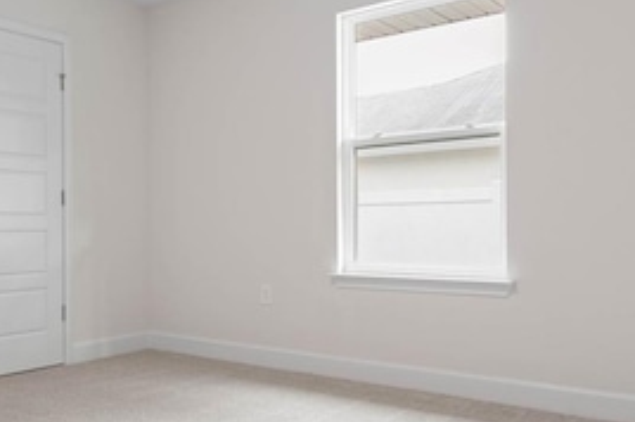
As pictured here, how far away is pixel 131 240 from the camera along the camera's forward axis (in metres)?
5.12

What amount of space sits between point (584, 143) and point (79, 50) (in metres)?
3.15

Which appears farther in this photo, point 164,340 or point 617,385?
point 164,340

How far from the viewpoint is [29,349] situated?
4.26 meters

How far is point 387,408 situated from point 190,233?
203cm

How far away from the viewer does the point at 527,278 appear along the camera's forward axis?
3.90m

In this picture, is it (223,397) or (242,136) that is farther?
(242,136)

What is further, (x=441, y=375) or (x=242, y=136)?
(x=242, y=136)

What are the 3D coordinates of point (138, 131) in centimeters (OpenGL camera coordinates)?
(-138, 61, -520)

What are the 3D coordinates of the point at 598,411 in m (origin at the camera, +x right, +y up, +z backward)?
(1.25, -0.94, -3.71)

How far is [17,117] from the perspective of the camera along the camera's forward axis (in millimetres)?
4205

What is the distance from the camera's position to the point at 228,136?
489 centimetres

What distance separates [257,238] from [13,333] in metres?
1.74

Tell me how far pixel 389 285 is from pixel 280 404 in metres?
1.00

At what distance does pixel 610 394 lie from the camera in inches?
146

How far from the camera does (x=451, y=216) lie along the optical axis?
4218mm

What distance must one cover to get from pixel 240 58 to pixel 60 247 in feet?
5.92

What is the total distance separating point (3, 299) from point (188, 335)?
145cm

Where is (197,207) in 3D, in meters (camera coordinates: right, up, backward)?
(-0.89, 0.03, -5.03)

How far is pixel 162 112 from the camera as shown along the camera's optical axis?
5228 millimetres

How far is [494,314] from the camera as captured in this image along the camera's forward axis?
13.0 feet
